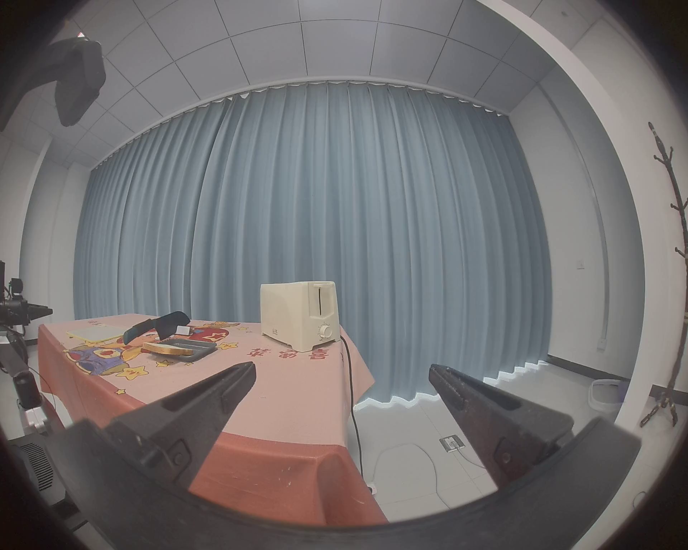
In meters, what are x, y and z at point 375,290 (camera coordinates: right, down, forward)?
(0.213, 0.111, 1.235)

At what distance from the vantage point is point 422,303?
1.23m

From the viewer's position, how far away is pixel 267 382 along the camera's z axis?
0.26 meters

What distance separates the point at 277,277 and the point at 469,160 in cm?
183.4

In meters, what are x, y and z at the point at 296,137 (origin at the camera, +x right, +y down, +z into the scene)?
(-0.390, -1.123, 1.282)

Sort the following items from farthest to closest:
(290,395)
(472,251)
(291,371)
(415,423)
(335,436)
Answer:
(472,251) > (415,423) > (291,371) > (290,395) > (335,436)

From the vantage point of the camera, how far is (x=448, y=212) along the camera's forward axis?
4.073 ft

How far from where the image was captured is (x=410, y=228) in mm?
1226

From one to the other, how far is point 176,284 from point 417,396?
2075 millimetres

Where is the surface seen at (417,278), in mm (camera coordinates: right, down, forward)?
(502, 25, 1223)

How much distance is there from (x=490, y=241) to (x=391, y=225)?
824 mm

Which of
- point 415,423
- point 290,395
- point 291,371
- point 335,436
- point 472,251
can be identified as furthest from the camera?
point 472,251

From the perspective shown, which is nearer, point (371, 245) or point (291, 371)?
point (291, 371)

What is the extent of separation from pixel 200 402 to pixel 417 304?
1.32 meters

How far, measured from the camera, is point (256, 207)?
48.48 inches

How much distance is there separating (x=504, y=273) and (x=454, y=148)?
44.54 inches

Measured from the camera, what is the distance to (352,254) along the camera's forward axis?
4.040 feet

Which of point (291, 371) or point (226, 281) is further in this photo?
point (226, 281)

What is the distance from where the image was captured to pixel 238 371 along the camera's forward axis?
81 millimetres

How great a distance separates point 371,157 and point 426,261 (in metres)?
0.88

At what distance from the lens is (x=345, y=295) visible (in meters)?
1.23

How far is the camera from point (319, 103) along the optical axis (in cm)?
130.6

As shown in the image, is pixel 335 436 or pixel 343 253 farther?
pixel 343 253
